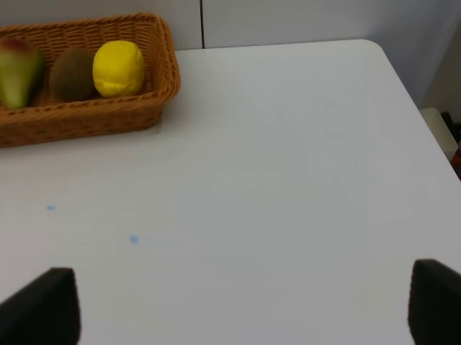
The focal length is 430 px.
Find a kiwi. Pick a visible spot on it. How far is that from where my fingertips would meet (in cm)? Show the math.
Where the fingertips would meet: at (246, 286), depth ≈ 12.0 cm
Kiwi: at (70, 77), depth ≈ 53.0 cm
Ahead = object depth - fingertip depth = 53.0 - 12.0 = 41.0 cm
Right of the fingertips ≈ -19.7 cm
Down from the fingertips ≈ -15.0 cm
Total distance = √(ahead² + right² + down²) = √(41.0² + (-19.7)² + (-15.0)²) = 47.9 cm
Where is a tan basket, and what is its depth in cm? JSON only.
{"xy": [50, 120], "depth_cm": 47.5}
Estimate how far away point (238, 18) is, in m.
0.649
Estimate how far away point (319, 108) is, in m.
0.586
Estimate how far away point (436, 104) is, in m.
0.925
